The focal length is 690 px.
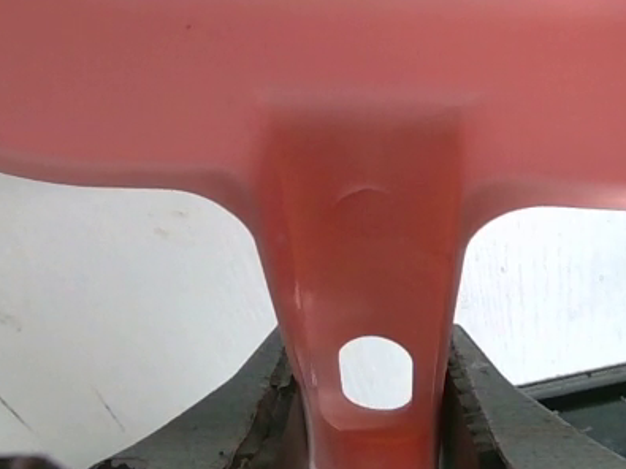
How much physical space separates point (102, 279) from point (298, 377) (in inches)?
7.42

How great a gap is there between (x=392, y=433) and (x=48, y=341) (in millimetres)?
231

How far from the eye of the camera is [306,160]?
0.080 metres

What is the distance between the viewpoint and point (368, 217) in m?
0.082

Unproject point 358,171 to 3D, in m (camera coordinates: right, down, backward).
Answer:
(0.005, -0.007, -0.079)

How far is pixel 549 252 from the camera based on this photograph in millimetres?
278

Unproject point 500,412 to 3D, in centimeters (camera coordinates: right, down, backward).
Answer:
(2.5, 2.4, -9.0)

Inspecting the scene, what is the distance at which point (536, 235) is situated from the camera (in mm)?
271

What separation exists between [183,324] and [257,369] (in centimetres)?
19.1

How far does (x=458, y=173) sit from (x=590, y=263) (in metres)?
0.229

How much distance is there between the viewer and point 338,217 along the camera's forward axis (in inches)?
3.21

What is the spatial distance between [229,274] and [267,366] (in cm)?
16.7

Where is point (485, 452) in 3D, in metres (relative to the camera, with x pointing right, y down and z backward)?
(0.020, 0.025, -0.076)

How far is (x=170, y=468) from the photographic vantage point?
7.3 centimetres

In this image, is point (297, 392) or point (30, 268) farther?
point (30, 268)

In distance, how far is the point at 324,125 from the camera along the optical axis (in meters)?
0.079

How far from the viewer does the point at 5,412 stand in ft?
1.084

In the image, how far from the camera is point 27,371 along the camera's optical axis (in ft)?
1.025

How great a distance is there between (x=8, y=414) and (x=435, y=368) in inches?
11.09

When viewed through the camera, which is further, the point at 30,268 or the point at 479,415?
the point at 30,268
